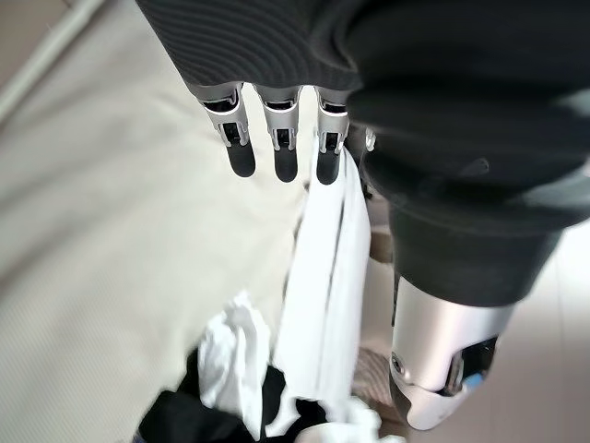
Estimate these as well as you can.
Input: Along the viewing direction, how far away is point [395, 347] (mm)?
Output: 80
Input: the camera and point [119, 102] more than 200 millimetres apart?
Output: yes
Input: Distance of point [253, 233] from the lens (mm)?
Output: 477
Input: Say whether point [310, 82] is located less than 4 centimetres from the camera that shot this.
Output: no
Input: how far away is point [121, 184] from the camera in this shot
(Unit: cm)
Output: 30.4
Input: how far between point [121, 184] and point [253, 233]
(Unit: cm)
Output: 21.0
